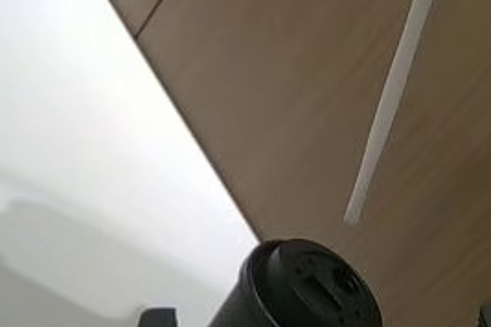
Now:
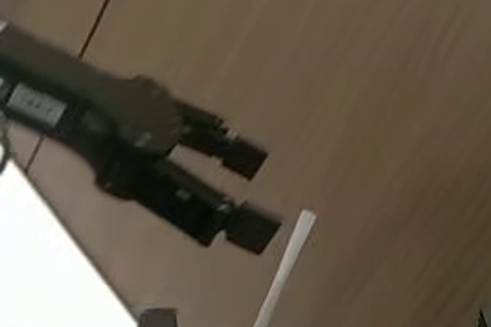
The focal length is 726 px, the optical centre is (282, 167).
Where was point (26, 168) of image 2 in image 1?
[134, 33]
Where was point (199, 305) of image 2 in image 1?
[297, 191]
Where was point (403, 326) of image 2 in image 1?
out of view
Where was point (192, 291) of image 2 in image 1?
[291, 176]
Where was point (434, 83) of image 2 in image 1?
out of view
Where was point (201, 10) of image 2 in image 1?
out of view
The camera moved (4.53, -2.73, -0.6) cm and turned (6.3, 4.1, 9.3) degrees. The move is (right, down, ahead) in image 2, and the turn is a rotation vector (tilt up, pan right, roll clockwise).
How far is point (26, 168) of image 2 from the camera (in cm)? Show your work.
In image 1: (134, 33)
Lens distortion: small
Corrected for the turn = (134, 33) rotated by (-6.3, -4.1, -9.3) degrees = (68, 142)
Shift in x = 68 - 26 = 42 px
Pixels from centre = 68 - 282 = -214 px
Depth = (focal length * move right - pixels from centre * move ahead) / shift = (726 * 4.53 - (-214) * (-0.6)) / 42 = (3288.78 - 128.4) / 42 = 3160.38 / 42 = 75.2 cm
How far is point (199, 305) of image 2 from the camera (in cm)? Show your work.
In image 1: (297, 191)
Lens distortion: small
Corrected for the turn = (297, 191) rotated by (-6.3, -4.1, -9.3) degrees = (255, 273)
Shift in x = 255 - 199 = 56 px
Pixels from centre = 255 - 282 = -27 px
Depth = (focal length * move right - pixels from centre * move ahead) / shift = (726 * 4.53 - (-27) * (-0.6)) / 56 = (3288.78 - 16.2) / 56 = 3272.58 / 56 = 58.4 cm
